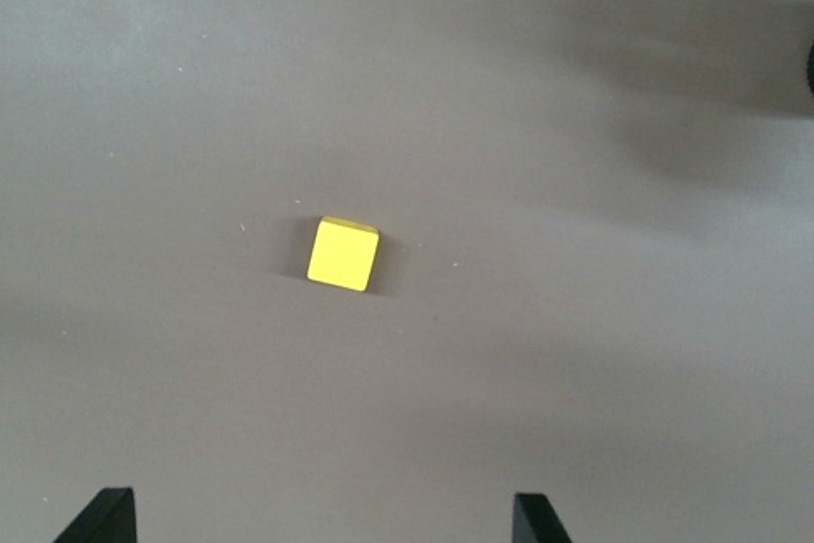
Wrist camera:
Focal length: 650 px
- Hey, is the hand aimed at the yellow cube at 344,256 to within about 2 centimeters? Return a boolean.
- false
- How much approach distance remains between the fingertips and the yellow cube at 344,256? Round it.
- approx. 37 centimeters
